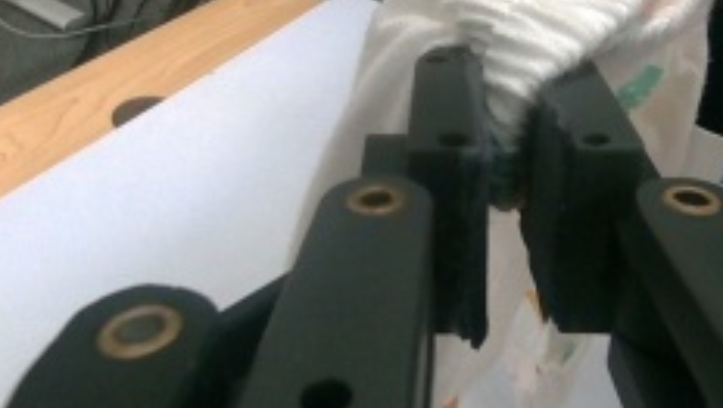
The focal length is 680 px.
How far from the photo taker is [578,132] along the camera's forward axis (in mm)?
84

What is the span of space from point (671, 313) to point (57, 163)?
0.460 m

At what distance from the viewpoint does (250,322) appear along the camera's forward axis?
0.243 feet

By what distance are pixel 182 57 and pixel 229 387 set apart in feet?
1.865

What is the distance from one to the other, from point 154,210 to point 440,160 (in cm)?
38.5

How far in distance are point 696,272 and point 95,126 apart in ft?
1.706

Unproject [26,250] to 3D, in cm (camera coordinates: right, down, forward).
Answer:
(-18.8, 2.6, 41.2)

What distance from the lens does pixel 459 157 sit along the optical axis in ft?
0.267

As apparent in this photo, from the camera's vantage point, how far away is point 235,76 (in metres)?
0.552

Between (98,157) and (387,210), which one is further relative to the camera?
(98,157)

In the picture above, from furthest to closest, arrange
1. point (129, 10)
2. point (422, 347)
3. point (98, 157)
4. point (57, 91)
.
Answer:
point (129, 10), point (57, 91), point (98, 157), point (422, 347)

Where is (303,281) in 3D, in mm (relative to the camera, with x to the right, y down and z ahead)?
(-5, 7, 66)

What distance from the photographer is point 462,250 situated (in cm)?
8.5

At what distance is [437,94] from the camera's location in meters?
0.094

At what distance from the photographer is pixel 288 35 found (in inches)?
23.72

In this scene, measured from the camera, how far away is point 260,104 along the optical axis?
0.529 metres

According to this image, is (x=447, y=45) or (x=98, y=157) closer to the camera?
(x=447, y=45)

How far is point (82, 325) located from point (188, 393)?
0.014 m

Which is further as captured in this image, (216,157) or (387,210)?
(216,157)

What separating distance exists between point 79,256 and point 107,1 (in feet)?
5.246

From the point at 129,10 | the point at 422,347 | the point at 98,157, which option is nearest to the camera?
the point at 422,347

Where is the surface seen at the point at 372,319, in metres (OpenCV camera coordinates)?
(0.001, 0.010, 0.061)

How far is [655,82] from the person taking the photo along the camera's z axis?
128 millimetres
